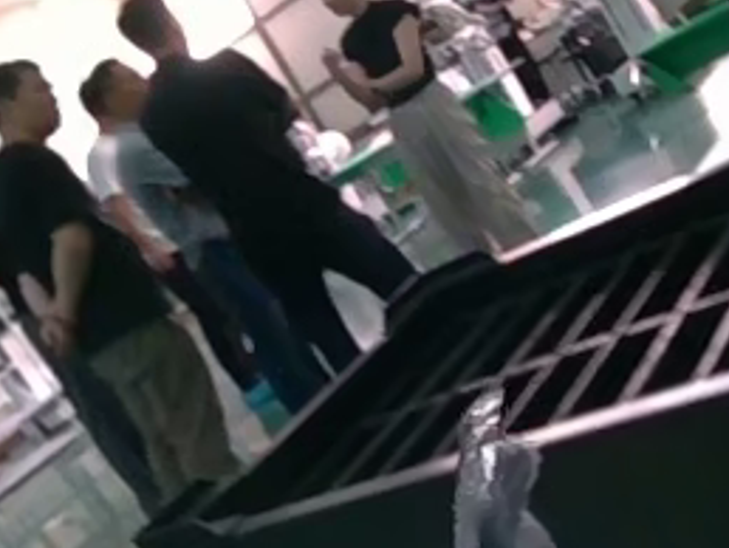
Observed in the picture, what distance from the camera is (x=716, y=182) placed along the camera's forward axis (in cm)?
65.7

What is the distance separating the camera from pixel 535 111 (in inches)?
263.58

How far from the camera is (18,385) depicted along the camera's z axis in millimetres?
7110

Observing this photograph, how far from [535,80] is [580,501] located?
6.662 metres

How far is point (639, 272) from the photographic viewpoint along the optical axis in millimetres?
668

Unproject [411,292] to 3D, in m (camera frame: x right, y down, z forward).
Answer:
(0.035, 0.013, 0.814)

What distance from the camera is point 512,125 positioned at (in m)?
6.371

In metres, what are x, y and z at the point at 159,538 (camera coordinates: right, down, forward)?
(-0.105, 0.136, 0.583)

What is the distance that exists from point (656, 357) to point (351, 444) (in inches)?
8.89

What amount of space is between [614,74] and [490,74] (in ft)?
2.603

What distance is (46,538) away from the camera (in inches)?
203.84

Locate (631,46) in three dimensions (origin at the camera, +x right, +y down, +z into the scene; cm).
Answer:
(157.1, -133.7, 639.9)

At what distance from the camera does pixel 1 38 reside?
25.976ft

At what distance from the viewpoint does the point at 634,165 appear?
504.3cm

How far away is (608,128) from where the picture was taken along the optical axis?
634.5 centimetres
